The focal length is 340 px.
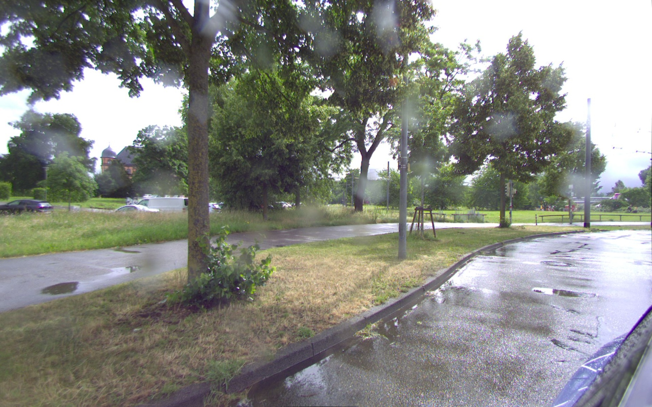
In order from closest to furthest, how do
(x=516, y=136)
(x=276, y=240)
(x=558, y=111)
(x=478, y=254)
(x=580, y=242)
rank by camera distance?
(x=478, y=254) → (x=276, y=240) → (x=580, y=242) → (x=516, y=136) → (x=558, y=111)

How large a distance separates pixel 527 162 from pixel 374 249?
51.6ft

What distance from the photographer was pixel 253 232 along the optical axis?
14205 millimetres

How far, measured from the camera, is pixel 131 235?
34.4 feet

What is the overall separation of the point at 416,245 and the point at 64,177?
1373 inches

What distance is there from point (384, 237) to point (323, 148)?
626 inches

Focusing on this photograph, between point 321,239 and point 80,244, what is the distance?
24.2ft

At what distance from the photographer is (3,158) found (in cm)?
5798

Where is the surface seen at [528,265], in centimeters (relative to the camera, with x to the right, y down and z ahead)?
(520, 158, 846)

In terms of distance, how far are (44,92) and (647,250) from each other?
656 inches

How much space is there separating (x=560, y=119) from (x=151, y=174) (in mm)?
68157

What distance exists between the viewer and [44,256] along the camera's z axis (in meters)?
8.19

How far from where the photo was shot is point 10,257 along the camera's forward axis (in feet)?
25.8

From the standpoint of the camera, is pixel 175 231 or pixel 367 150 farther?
pixel 367 150

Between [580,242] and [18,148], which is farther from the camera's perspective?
[18,148]

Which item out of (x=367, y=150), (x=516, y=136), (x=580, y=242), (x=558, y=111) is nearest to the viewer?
(x=580, y=242)

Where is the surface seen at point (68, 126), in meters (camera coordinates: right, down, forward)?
(-46.44, -12.90, 61.78)

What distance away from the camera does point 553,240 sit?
47.1ft

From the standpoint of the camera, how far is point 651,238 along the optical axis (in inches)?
618

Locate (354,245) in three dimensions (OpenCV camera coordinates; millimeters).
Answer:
(1069, 1426, 10895)

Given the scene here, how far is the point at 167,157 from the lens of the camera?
213 ft

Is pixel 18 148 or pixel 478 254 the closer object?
pixel 478 254

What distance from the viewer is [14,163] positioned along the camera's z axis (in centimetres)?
5763
